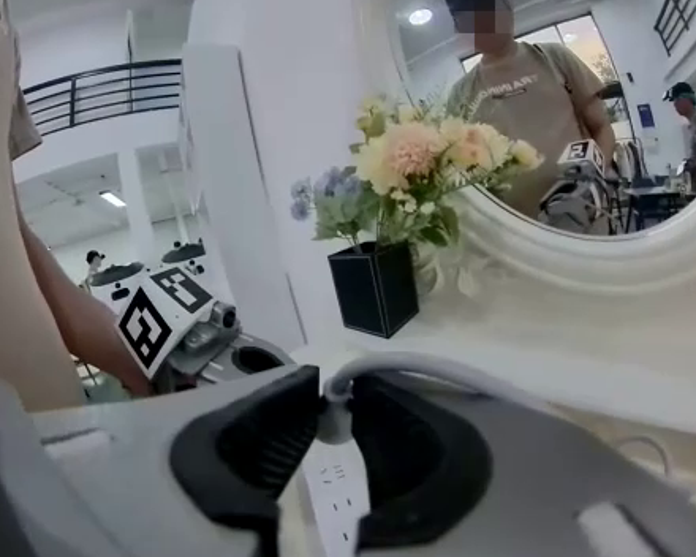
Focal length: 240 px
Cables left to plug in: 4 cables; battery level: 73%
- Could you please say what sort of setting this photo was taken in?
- It was taken indoors, in a bright room with white walls and an upper level.
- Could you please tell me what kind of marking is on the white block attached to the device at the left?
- Black and white square fiducial-style markers
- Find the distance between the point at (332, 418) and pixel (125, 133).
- 3.534 m
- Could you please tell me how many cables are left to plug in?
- 4 cables
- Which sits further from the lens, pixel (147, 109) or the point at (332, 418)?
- Pixel (147, 109)
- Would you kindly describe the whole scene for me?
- A gripper with black jaws holds a grey cable above a white power strip, in front of a pale tabletop with a dark vase of artificial-looking flowers. A white-framed mirror behind it reflects a person in a T-shirt holding a device. To the left are a person's arm, another marked device and, further back, a balcony with a dark railing.
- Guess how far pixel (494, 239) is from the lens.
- 0.265 m
